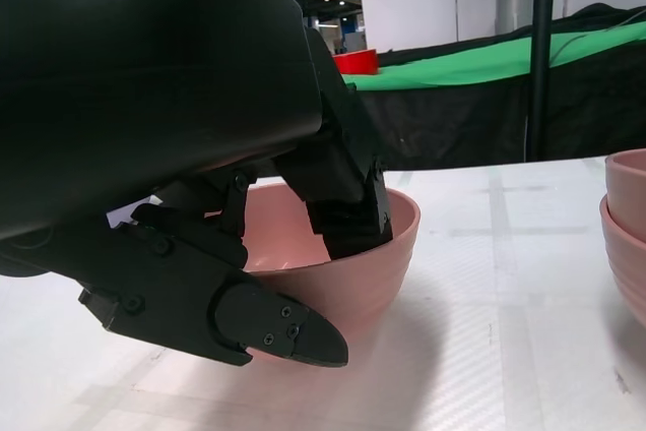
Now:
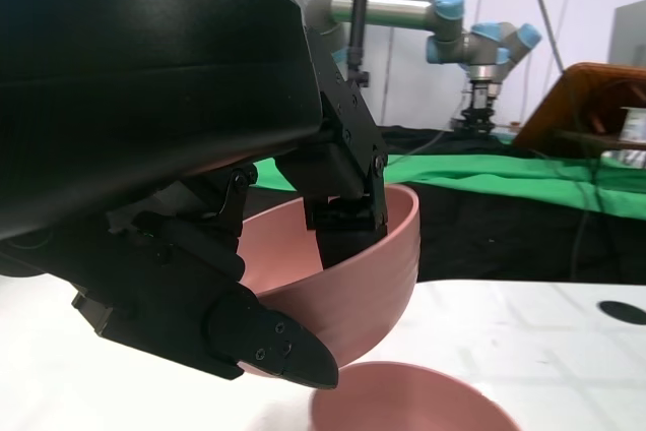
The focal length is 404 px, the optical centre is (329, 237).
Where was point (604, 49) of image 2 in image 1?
out of view
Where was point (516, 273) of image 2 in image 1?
out of view
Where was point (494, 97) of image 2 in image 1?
out of view
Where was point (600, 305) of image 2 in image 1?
out of view
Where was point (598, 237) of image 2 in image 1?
out of view
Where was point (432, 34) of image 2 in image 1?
out of view
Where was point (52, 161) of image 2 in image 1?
on the gripper
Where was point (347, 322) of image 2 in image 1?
moved
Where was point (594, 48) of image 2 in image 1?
out of view
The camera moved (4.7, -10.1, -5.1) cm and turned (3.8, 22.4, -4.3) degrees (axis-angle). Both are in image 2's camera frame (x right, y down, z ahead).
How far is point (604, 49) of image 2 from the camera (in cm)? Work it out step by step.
Same point in image 1: out of view, so can't triangulate
Depth: about 149.9 cm
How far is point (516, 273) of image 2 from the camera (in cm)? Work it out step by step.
Same point in image 1: out of view, so can't triangulate
Depth: about 77.2 cm
